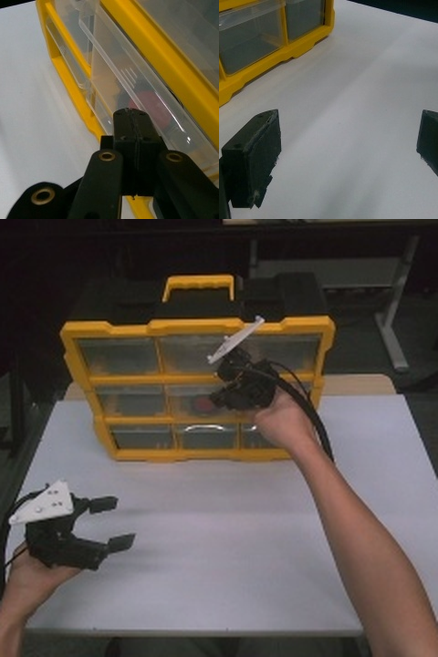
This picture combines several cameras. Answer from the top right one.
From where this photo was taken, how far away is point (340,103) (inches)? Roughly 11.3 inches.
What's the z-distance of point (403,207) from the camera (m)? That's 0.191 metres.
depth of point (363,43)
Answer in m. 0.420 metres.
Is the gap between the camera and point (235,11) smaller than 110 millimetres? no
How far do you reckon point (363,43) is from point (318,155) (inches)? Somewhere around 11.3 inches.
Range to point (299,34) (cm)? 36.3 centimetres or so.
